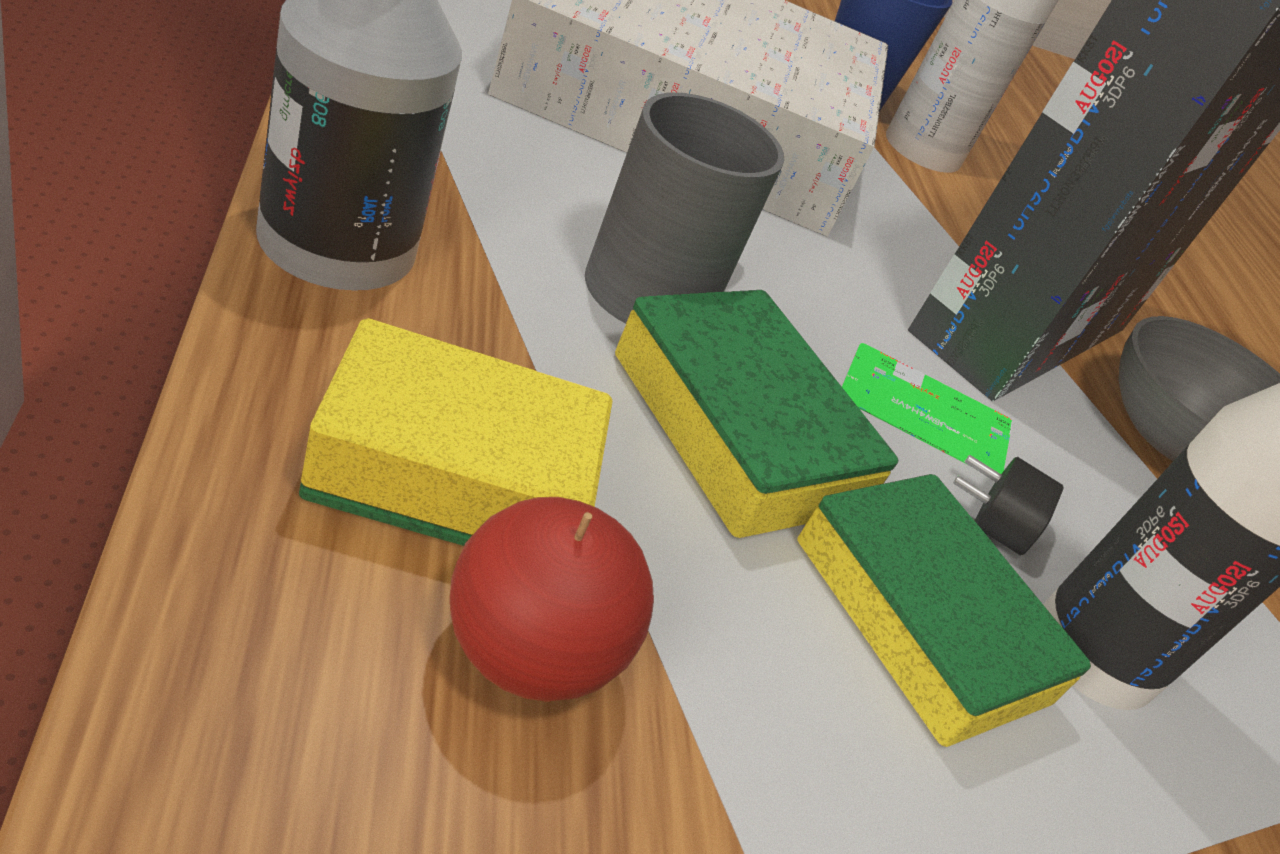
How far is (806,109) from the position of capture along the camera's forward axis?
1.983 ft

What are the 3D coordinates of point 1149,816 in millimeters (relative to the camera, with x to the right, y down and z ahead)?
(185, 142, 404)

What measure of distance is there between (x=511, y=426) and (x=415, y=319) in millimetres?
107

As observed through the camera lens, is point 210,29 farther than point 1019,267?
Yes

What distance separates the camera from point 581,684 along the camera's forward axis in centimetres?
33.1

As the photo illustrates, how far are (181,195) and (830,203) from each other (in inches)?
50.04

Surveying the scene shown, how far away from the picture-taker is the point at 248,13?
205.0cm

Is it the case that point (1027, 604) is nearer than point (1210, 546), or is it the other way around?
point (1210, 546)

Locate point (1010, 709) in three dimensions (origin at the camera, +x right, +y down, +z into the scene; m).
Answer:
(0.133, 0.101, 0.398)

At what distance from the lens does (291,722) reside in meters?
0.325

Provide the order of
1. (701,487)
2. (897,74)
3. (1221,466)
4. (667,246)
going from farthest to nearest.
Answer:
(897,74)
(667,246)
(701,487)
(1221,466)

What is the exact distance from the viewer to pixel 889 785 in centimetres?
37.7

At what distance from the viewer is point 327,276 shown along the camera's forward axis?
465 millimetres

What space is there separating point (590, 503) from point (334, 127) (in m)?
0.176

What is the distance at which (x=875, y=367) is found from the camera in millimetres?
557

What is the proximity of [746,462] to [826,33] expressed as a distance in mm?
387

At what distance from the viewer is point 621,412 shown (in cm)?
47.1
